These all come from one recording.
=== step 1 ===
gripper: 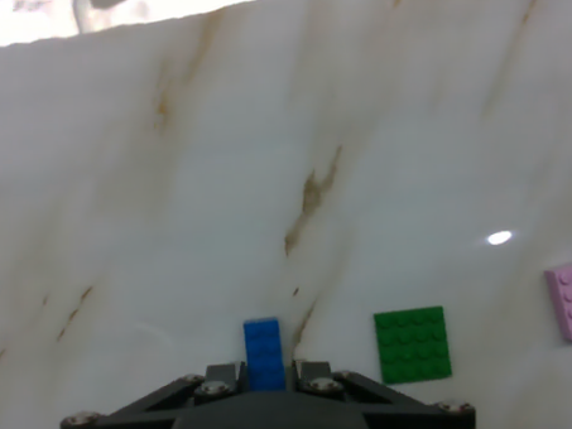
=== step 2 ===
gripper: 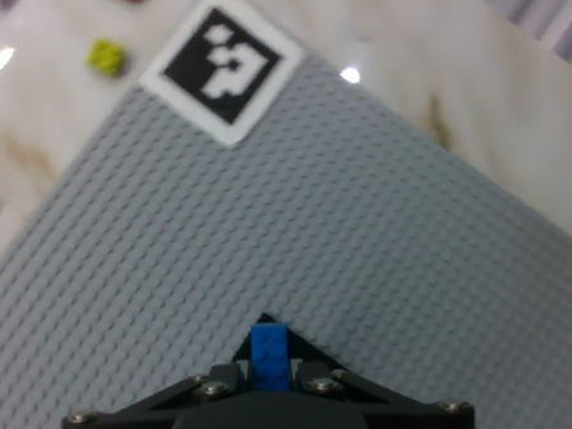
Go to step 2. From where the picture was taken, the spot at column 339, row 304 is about 32 cm away.
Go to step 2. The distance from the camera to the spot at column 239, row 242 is 32 cm.
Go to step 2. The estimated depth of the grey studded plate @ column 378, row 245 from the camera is 32 cm.
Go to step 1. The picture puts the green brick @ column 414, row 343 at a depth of 26 cm.
